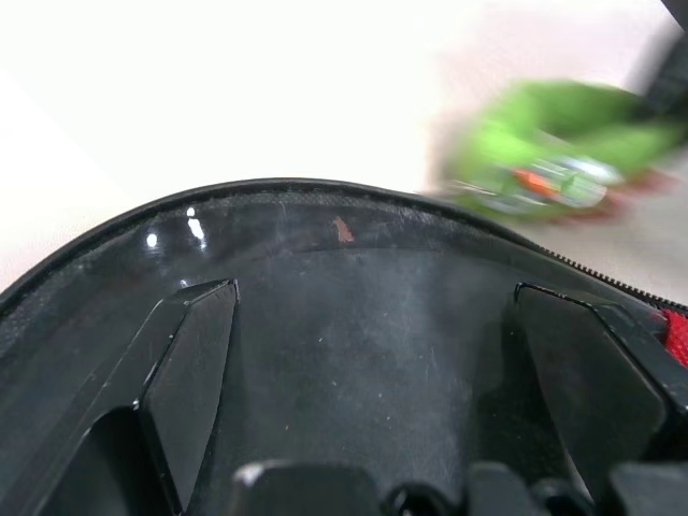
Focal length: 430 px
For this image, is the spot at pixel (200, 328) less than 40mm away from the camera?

no

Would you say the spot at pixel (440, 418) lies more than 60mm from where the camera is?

yes

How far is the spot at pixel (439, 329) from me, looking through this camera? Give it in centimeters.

10.4

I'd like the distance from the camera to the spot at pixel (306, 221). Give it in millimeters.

117

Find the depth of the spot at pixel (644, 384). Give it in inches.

2.5

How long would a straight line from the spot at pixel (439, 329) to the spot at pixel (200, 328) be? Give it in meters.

0.057

